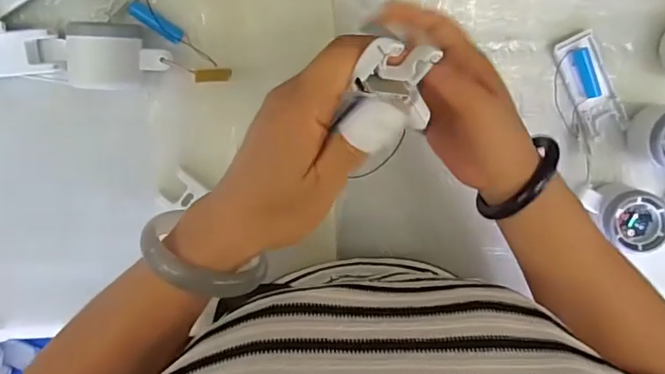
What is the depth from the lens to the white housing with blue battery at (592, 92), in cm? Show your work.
Opposite edges: (563, 39), (601, 137)
True size across the line of sight ≈ 10.1 cm
Size in the image = sqrt((601 - 563)^2 + (137 - 39)^2) = 105 px
Focal length ≈ 510 px
Distance from the camera = focal length * true size / size in the image = 510 * 10.1 / 105 = 49.1 cm
